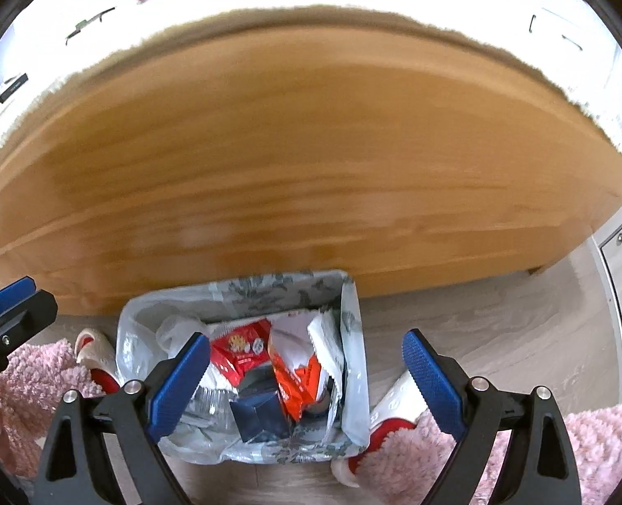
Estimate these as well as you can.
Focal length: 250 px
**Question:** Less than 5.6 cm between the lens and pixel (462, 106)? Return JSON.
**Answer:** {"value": false}

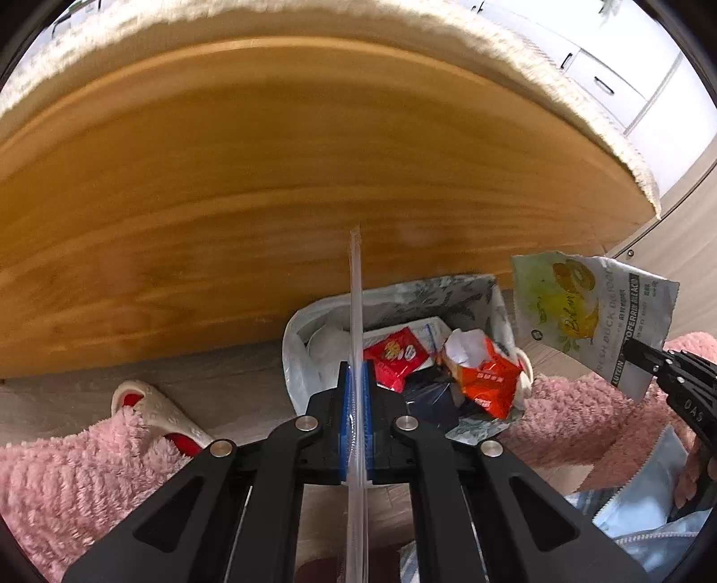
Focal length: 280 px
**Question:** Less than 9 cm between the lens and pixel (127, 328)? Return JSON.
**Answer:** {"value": false}

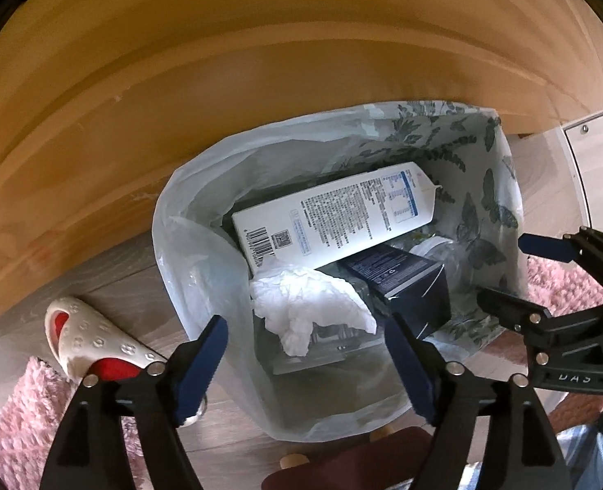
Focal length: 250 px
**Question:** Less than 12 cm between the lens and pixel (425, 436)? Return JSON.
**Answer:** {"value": false}

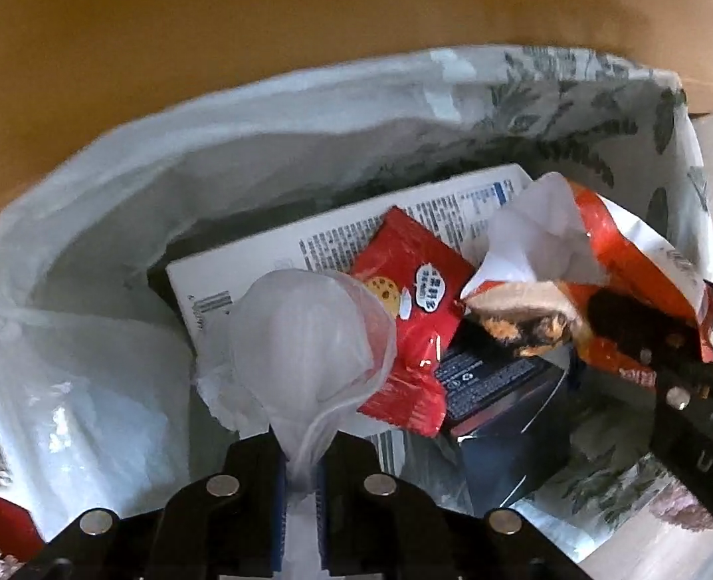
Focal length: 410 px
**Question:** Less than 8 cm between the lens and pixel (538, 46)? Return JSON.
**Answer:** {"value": false}

